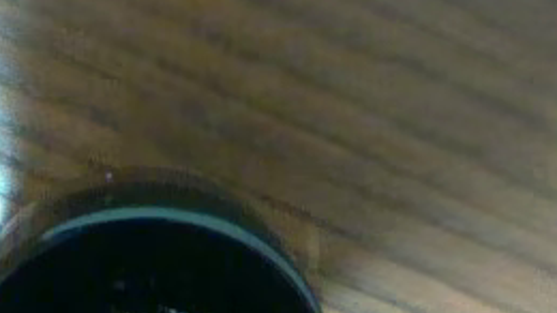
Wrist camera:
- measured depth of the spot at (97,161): 4.0 inches
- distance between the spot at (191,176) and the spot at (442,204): 1.6 inches
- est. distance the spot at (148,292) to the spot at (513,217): 2.5 inches
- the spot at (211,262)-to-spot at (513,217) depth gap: 1.5 inches
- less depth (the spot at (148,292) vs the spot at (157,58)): The spot at (148,292)
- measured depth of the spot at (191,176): 3.9 inches
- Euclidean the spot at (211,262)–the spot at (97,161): 1.3 inches
